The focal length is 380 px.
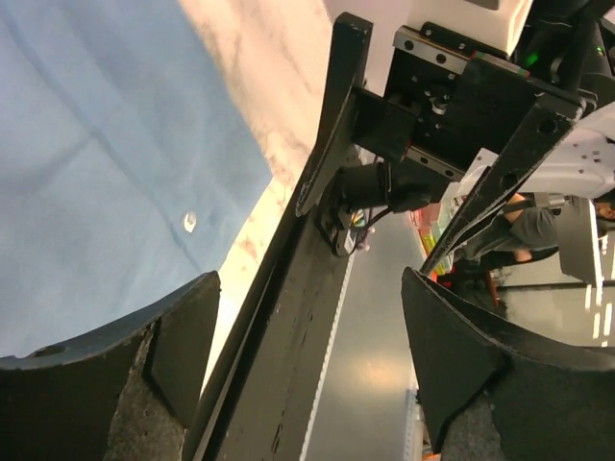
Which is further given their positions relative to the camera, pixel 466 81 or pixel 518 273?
pixel 518 273

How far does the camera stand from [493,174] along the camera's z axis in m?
0.207

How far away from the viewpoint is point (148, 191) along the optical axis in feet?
0.831

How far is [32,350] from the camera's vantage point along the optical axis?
18.1 cm

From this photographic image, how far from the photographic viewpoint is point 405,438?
658 millimetres

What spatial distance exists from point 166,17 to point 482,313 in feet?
1.013

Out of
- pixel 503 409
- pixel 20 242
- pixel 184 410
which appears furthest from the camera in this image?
pixel 20 242

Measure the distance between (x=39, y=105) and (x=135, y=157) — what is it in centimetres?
6.0

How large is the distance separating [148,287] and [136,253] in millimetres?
24

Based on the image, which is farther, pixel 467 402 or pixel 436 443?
pixel 436 443

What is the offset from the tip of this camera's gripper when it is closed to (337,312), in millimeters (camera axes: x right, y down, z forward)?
(33, 85, 335)

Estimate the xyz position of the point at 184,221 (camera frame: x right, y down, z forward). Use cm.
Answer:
(-9.5, -0.8, 28.0)

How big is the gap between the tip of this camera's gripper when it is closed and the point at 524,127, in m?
0.137

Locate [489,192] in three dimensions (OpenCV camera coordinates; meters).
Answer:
(0.099, -0.022, 0.210)

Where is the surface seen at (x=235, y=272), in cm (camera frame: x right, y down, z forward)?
(-6.6, 3.5, 32.4)

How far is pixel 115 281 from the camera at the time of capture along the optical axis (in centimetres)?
22.4

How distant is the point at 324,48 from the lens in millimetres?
571

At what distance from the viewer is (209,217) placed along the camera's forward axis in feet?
0.994

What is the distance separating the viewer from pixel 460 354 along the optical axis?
8.9 cm

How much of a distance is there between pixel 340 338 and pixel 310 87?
33.6 cm

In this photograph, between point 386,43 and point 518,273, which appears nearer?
point 386,43

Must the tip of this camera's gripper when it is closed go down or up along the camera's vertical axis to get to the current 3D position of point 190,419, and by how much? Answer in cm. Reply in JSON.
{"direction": "down", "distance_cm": 3.8}

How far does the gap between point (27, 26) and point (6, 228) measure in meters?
0.110

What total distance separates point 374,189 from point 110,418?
0.453m

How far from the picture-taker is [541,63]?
26.4 centimetres

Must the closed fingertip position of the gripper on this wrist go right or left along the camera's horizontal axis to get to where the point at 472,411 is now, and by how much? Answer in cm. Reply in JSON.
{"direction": "right", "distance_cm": 3.7}

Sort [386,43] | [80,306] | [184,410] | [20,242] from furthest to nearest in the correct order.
[386,43] → [80,306] → [20,242] → [184,410]
